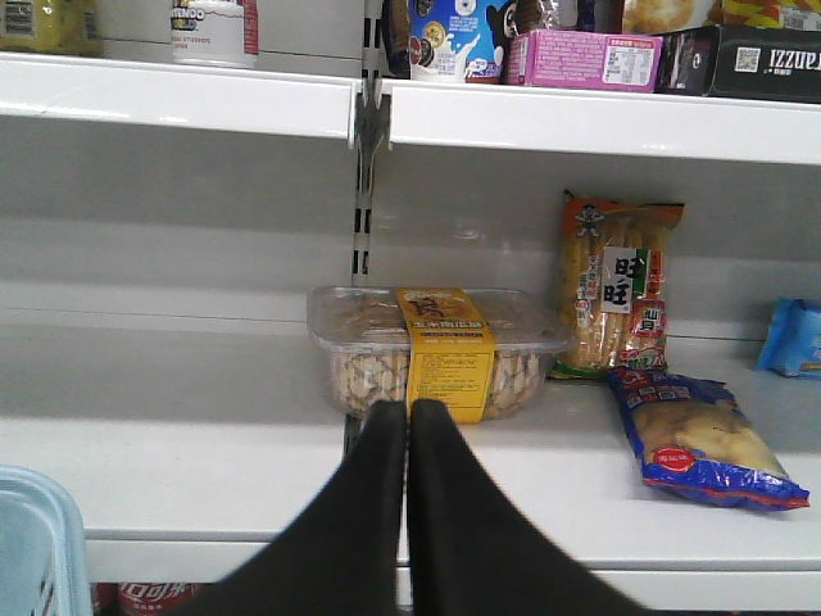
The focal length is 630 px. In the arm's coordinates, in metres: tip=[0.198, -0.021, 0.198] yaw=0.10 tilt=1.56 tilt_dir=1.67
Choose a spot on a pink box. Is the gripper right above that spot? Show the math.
Pink box: at (552, 58)
Where the gripper would land: below the image
Error right in the image ≈ 0.088 m
Error up in the image ≈ 0.327 m
Image right, in the arm's axes = (cos(yaw), sin(yaw)) = (cos(0.10), sin(0.10)) = (0.995, 0.100)
Image up, in the arm's axes = (-sin(yaw), cos(yaw)) = (-0.100, 0.995)
Move = error right × image right + error up × image up = 0.088 × (0.995, 0.100) + 0.327 × (-0.100, 0.995) = (0.055, 0.334) m
Goal = tip + move = (0.198, -0.021) + (0.055, 0.334) = (0.253, 0.313) m
Distance to move = √(0.055² + 0.334²) = 0.338 m
Lined up (within 0.02 m)? 0.338 ≥ 0.02, so no
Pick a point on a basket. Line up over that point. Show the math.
Basket: at (44, 576)
Where the gripper would land: below the image
Error right in the image ≈ -0.177 m
Error up in the image ≈ 0.158 m
Image right, in the arm's axes = (cos(yaw), sin(yaw)) = (cos(0.10), sin(0.10)) = (0.995, 0.100)
Image up, in the arm's axes = (-sin(yaw), cos(yaw)) = (-0.100, 0.995)
Move = error right × image right + error up × image up = -0.177 × (0.995, 0.100) + 0.158 × (-0.100, 0.995) = (-0.192, 0.140) m
Goal = tip + move = (0.198, -0.021) + (-0.192, 0.140) = (0.006, 0.119) m
Distance to move = √((-0.192)² + 0.140²) = 0.238 m
Already lined up (within 0.02 m)? 0.238 ≥ 0.02, so no
